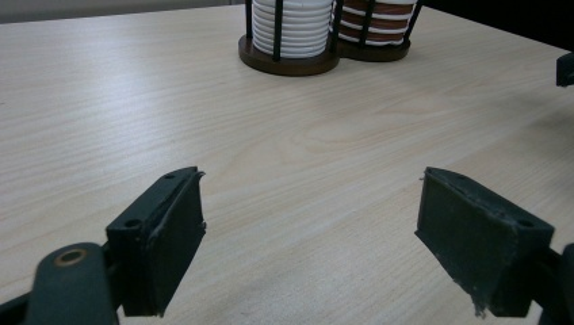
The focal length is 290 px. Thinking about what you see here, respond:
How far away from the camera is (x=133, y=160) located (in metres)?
0.200

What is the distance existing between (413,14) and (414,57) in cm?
4.6

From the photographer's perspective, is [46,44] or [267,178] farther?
[46,44]

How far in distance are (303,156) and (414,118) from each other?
0.100 m

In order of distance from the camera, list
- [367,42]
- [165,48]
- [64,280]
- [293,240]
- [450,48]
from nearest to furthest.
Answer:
1. [64,280]
2. [293,240]
3. [367,42]
4. [450,48]
5. [165,48]

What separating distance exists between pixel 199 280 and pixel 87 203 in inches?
3.59

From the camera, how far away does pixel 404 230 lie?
14.9 cm

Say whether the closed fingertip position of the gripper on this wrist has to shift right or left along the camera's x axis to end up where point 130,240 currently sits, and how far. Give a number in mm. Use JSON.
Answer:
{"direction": "left", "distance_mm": 43}

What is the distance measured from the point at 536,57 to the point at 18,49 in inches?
25.41

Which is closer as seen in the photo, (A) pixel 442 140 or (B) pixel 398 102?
(A) pixel 442 140

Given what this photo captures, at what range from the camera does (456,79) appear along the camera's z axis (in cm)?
28.1

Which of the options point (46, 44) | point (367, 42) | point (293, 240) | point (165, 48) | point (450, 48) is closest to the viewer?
point (293, 240)

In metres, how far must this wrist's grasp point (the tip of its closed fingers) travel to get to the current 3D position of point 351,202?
0.060

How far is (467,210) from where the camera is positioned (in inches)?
2.85

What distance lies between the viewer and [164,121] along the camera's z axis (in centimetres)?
23.8

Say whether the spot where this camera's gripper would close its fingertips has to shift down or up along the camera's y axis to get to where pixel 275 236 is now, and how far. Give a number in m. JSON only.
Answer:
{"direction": "down", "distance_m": 0.030}

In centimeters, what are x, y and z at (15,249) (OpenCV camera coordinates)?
(-13.7, 4.4, 14.7)

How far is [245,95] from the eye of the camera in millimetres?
268

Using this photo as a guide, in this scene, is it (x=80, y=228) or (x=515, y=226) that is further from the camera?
(x=80, y=228)

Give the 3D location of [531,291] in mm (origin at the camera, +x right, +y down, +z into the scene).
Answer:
(52, 27, 62)

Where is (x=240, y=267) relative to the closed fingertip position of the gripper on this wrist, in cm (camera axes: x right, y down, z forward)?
(-3.1, 4.1, 2.2)

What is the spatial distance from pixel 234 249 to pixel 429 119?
0.177 m

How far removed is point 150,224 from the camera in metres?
0.067

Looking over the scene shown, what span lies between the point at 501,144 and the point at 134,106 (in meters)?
0.292

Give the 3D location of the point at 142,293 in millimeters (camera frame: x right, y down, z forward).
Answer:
(-33, 29, 66)

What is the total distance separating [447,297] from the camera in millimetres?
123

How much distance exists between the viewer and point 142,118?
0.243 meters
